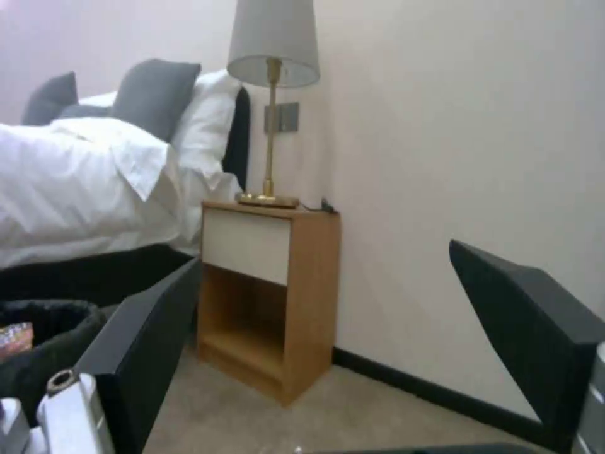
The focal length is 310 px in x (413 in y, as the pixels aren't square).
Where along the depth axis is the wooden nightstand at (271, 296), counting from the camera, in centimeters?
About 130.0 cm
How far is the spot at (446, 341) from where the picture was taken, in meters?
About 0.981 m
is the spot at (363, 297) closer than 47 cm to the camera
Nope
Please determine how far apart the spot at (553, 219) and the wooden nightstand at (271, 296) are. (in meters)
About 0.964 m
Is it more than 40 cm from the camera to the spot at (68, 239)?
Yep
